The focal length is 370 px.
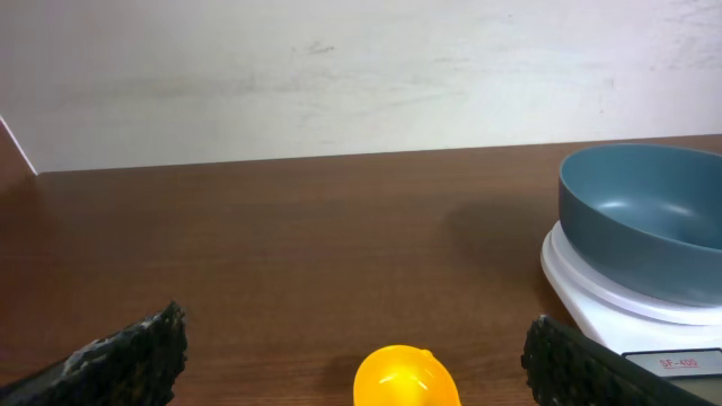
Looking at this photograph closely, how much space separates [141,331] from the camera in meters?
0.078

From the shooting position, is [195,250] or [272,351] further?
[195,250]

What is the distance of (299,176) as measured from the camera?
56.6cm

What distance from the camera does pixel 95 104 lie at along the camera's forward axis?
0.579 metres

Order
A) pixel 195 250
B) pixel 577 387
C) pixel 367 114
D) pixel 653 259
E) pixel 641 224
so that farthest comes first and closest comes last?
pixel 367 114, pixel 195 250, pixel 641 224, pixel 653 259, pixel 577 387

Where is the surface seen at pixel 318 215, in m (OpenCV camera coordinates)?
(-0.054, 0.016, 0.465)

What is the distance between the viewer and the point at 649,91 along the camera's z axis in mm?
580

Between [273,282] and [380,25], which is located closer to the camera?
[273,282]

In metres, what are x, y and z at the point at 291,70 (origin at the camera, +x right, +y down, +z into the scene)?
(-0.107, -0.203, 0.558)

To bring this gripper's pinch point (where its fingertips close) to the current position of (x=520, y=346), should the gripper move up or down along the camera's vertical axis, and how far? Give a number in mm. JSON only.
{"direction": "down", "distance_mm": 78}

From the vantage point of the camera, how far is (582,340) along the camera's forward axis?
7.8 centimetres

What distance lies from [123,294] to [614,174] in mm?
492

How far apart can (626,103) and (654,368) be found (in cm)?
50.3

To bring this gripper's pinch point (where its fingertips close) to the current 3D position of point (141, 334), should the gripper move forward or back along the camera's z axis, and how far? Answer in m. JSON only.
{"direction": "back", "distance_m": 0.018}

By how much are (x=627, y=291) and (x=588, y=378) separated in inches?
10.00

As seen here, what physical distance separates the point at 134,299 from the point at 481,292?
33.0cm

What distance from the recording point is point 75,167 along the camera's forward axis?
2.079 ft

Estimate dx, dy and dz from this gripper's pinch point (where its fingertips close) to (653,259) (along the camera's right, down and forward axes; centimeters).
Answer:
(19.2, 0.3, 14.1)

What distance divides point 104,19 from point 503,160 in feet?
2.053

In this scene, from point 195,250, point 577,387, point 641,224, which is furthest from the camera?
point 195,250

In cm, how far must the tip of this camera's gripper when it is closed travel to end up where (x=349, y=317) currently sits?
23.3

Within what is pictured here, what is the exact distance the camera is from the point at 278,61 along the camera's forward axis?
0.551 metres

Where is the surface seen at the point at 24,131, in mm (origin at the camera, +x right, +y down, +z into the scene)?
(-558, -119, 600)

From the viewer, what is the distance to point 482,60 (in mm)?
554

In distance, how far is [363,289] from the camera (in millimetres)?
348

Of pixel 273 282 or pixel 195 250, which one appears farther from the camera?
pixel 195 250

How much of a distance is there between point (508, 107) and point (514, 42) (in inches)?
3.89
